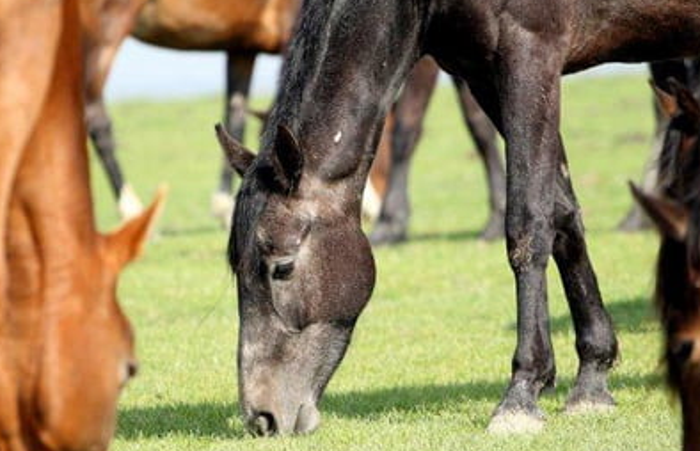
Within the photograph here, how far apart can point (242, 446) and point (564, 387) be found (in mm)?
3530

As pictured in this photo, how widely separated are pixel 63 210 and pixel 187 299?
16416mm

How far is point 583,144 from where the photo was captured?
49.6m

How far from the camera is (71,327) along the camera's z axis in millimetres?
8551

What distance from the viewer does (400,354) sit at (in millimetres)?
19740

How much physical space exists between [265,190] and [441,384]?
2.90 metres

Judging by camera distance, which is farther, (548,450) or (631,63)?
(631,63)

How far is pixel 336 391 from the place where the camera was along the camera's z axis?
17.7 meters

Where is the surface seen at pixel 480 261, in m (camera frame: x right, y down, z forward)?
(1.12, 0.31, 28.48)

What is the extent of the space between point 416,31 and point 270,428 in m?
1.97

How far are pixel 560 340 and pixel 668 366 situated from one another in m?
11.4

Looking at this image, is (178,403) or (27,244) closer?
(27,244)

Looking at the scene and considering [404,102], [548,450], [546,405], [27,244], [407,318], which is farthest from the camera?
[404,102]

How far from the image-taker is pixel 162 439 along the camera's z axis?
48.4ft

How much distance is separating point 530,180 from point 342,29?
3.64 feet

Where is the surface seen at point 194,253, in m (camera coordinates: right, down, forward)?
(-1.45, 0.26, 30.74)

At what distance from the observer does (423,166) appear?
166ft

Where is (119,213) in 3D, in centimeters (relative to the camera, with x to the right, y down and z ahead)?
(-250, -13, 3595)

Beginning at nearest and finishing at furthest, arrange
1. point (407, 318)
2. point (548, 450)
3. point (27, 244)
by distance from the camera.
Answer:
point (27, 244) < point (548, 450) < point (407, 318)

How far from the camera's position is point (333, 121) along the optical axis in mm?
15100

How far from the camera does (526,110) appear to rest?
14.9 metres

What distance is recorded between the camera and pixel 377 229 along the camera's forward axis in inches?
1283

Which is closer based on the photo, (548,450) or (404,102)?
(548,450)
